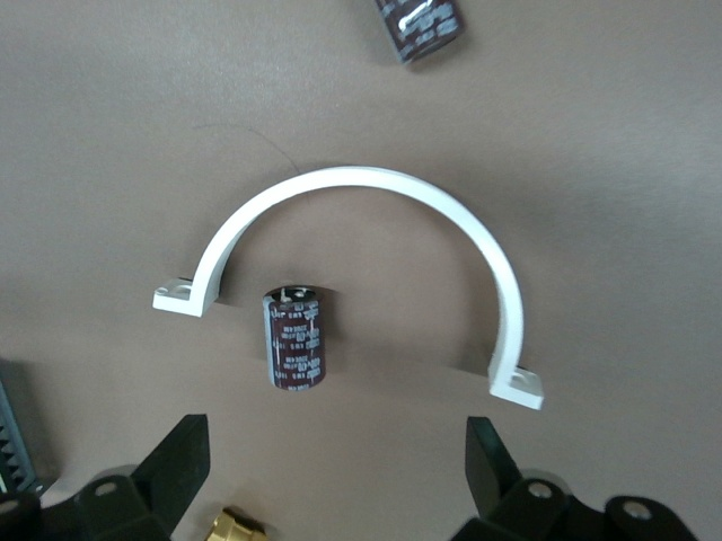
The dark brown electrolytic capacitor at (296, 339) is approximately 2.7 centimeters in width.
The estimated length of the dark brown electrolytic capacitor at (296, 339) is 5.3 centimeters.
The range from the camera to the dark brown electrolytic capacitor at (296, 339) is 21.0 centimeters.
